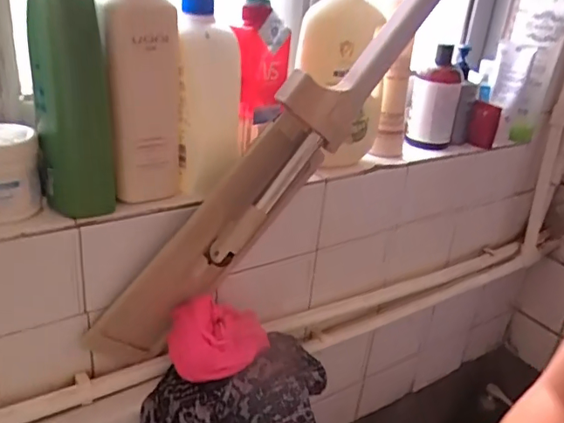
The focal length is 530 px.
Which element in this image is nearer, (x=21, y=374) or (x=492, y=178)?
(x=21, y=374)

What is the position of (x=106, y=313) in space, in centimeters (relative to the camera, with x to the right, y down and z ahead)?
(-18.2, 10.5, 54.3)

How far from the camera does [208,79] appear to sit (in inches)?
21.97

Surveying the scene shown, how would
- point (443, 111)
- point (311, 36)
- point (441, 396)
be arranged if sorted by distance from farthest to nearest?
point (441, 396), point (443, 111), point (311, 36)

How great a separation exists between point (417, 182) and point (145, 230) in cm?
40.5

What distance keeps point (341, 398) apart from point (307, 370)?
31.7 cm

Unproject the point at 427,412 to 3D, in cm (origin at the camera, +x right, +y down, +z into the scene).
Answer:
(30.6, 42.2, 110.8)

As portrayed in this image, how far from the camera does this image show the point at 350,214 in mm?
708

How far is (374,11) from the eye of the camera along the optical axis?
0.63 meters

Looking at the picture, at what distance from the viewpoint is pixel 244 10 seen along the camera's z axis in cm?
55.3

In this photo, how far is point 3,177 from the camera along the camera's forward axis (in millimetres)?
460

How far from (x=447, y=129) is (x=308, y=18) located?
0.30m

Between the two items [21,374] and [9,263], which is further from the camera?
[21,374]

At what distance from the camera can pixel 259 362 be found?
1.905ft

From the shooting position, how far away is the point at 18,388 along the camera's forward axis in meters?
0.53

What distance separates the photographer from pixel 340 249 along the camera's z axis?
0.73 meters

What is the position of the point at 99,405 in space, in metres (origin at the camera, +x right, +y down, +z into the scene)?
(-0.193, 0.206, 0.556)

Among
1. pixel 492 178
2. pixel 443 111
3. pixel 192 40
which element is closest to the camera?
pixel 192 40

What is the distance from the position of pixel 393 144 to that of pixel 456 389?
0.67m

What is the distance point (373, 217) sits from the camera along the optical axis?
736 mm

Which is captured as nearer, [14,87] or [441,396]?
[14,87]

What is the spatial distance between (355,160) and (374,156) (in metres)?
0.04

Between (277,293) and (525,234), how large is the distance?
0.53 meters
